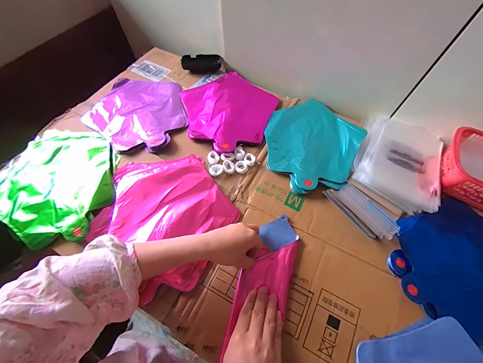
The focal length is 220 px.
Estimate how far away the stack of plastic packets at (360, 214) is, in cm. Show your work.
Edge pixels: (331, 189), (389, 239)
Physical span ≈ 14.4 cm
Span in pixels = sqrt((389 - 331)^2 + (239 - 189)^2) = 77 px
Depth = focal length * physical span / span in pixels = 220 * 14.4 / 77 = 41.1 cm
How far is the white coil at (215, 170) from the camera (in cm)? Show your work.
Edge pixels: (208, 170), (223, 170)
Physical span ≈ 3.2 cm
Span in pixels = 223 - 208 = 15 px
Depth = focal length * physical span / span in pixels = 220 * 3.2 / 15 = 46.9 cm
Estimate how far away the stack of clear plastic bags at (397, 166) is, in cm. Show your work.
Edge pixels: (403, 122), (403, 212)
Physical span ≈ 19.4 cm
Span in pixels = 212 - 122 = 90 px
Depth = focal length * physical span / span in pixels = 220 * 19.4 / 90 = 47.4 cm
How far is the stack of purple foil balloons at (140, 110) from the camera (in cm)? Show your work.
Edge pixels: (80, 118), (186, 118)
Physical span ≈ 25.7 cm
Span in pixels = 186 - 80 = 106 px
Depth = focal length * physical span / span in pixels = 220 * 25.7 / 106 = 53.3 cm
